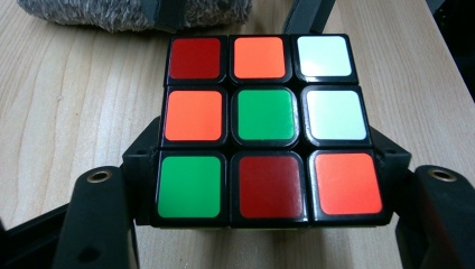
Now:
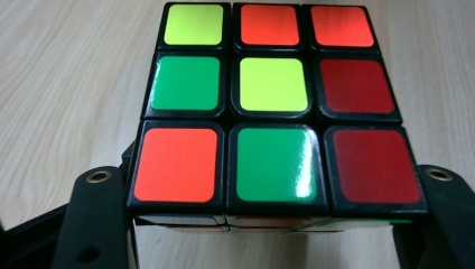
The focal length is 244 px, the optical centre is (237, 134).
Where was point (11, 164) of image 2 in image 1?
out of view
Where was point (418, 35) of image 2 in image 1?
[341, 14]
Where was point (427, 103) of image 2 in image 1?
hidden
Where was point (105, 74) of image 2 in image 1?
[1, 84]
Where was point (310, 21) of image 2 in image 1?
moved
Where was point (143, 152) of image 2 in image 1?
moved
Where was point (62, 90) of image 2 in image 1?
out of view
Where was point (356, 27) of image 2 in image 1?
moved
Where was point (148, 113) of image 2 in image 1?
moved
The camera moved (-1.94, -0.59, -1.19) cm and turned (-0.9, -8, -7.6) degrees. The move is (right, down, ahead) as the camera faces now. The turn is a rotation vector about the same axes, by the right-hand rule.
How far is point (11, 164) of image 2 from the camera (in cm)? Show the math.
In image 1: out of view, so can't triangulate
Depth by eye: about 14.5 cm
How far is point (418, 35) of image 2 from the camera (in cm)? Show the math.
In image 1: (341, 14)
Lens distortion: small
Corrected for the turn = (341, 14) rotated by (0.9, 8, 7.6) degrees = (402, 18)
Shift in y = 18 - 35 = -17 px
Pixels from centre = 18 - 134 = -116 px
Depth = (focal length * move down - pixels from centre * move ahead) / shift = (244 * (-0.59) - (-116) * (-1.19)) / (-17) = (-143.96 - 138.04) / (-17) = -282 / (-17) = 16.6 cm
